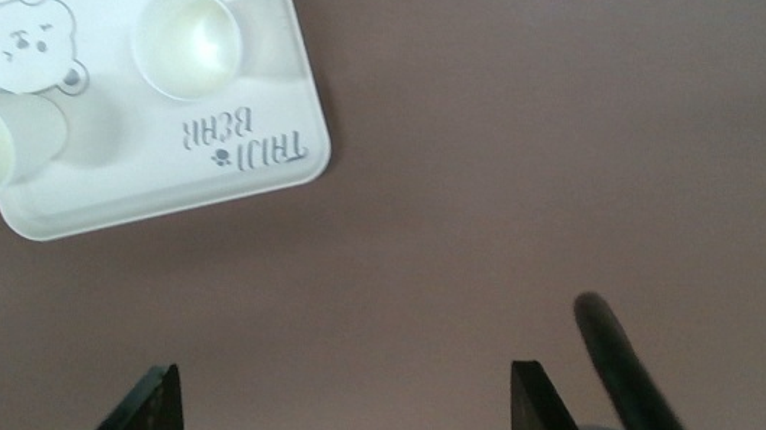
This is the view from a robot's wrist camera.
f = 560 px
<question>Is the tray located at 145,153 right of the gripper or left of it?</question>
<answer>left</answer>
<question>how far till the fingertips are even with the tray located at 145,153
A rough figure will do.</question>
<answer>about 33 centimeters</answer>
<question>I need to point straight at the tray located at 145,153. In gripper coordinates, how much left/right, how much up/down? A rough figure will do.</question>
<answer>left 19 centimeters, then up 3 centimeters</answer>
